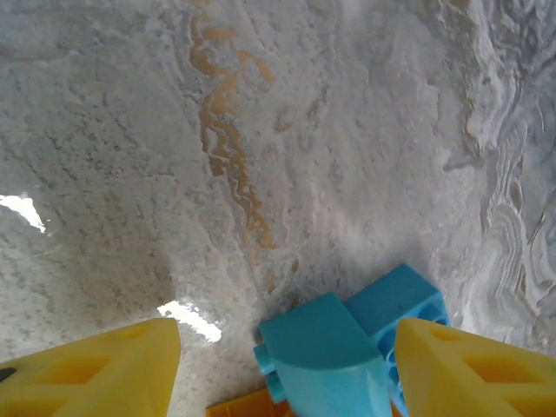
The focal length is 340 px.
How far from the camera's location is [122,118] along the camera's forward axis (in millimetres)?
80

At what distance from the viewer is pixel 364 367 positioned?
0.310 feet

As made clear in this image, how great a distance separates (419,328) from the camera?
0.08 metres

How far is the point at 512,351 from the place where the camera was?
0.226 ft

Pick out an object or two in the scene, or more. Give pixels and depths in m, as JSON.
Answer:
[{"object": "light blue curved brick", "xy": [321, 360], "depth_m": 0.098}]

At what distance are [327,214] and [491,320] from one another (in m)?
0.12

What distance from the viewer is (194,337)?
10.9 cm

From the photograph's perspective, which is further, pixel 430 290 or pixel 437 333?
pixel 430 290

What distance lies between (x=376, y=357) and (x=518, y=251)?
99mm

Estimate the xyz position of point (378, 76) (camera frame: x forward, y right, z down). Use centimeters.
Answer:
(9.7, 2.8, -3.8)

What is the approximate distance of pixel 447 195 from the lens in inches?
4.86

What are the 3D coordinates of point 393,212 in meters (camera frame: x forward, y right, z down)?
(0.118, 0.039, 0.001)

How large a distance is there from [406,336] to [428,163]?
0.195 ft

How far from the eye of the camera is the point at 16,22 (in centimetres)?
6.7

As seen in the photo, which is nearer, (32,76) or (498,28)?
(32,76)

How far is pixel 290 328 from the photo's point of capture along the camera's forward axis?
0.364 ft

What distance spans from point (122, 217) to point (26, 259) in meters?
0.03
